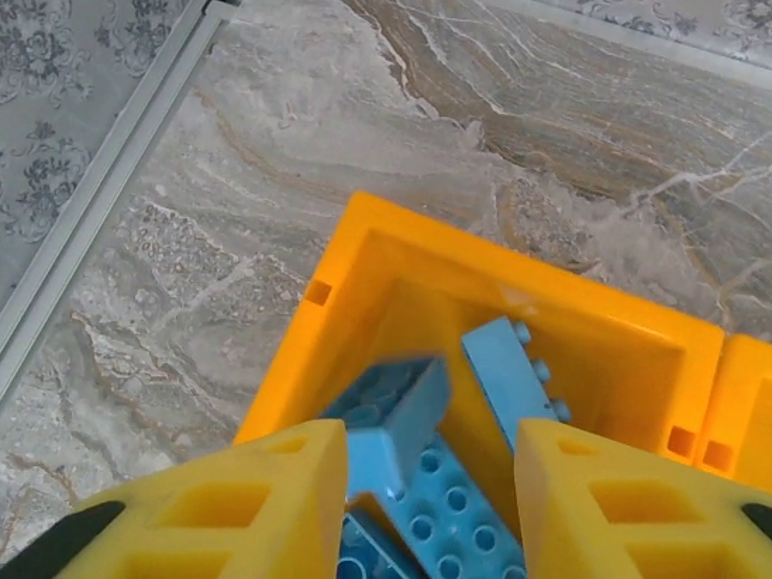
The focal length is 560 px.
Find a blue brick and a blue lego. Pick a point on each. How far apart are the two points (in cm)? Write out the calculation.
Blue brick: pixel (458, 537), depth ~ 19.5 cm
Blue lego: pixel (510, 381), depth ~ 19.9 cm
Offset in the image plane ~ 5.8 cm
Depth offset = 19.9 - 19.5 = 0.4 cm
Straight-line distance = sqrt(offset in the image plane**2 + depth offset**2) = sqrt(5.8**2 + 0.4**2) = 5.8 cm
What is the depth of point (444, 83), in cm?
27.6
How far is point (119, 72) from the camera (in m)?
0.33
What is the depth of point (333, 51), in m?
0.29
